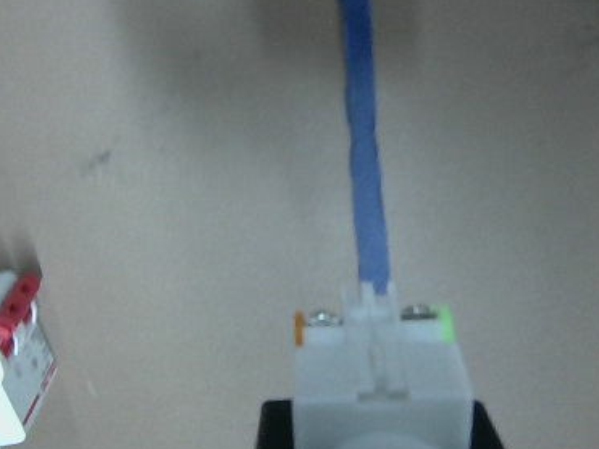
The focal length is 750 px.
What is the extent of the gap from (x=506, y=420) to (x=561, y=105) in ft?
0.416

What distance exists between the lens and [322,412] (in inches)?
5.08

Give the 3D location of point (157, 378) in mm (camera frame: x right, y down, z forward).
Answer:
(-52, 56, 280)

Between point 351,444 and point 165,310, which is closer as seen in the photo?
point 351,444

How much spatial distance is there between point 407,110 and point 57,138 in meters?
0.110

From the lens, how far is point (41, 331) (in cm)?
26.9

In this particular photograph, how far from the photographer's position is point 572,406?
0.284 m

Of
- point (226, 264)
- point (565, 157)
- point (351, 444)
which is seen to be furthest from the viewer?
point (226, 264)

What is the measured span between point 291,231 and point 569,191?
9.2 centimetres

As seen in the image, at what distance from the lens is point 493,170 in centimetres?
23.8

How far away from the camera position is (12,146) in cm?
23.6

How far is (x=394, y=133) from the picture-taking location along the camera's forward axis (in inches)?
9.14

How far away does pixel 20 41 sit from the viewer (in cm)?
22.0

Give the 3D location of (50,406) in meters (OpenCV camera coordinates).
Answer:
(-0.093, 0.068, 0.287)

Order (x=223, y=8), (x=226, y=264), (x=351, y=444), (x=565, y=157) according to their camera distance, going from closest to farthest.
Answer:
(x=351, y=444)
(x=223, y=8)
(x=565, y=157)
(x=226, y=264)

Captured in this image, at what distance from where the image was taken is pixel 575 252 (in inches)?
9.94

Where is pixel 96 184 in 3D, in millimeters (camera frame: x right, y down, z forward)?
(-66, -13, 242)

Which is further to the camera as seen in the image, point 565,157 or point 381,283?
point 381,283

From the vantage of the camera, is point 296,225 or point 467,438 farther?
point 296,225

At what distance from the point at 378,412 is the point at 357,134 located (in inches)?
4.73

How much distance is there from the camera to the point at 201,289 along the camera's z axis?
26.1cm

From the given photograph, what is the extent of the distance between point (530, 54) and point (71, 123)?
0.465 ft
